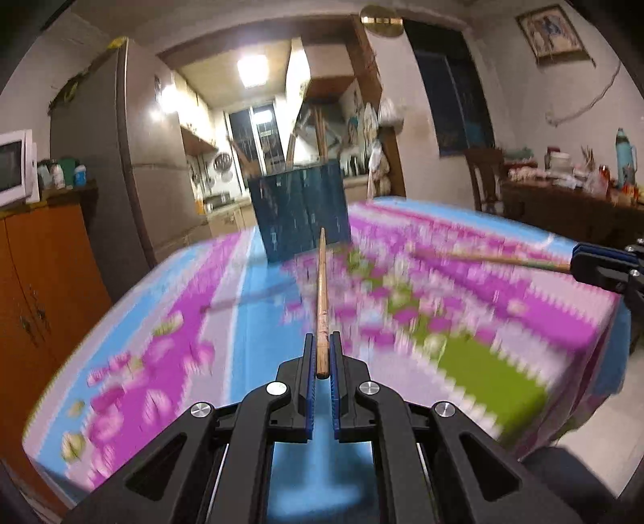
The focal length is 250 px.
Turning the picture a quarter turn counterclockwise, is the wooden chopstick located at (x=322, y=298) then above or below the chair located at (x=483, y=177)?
Below.

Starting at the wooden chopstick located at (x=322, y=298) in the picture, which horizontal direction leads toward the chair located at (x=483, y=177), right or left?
Right.

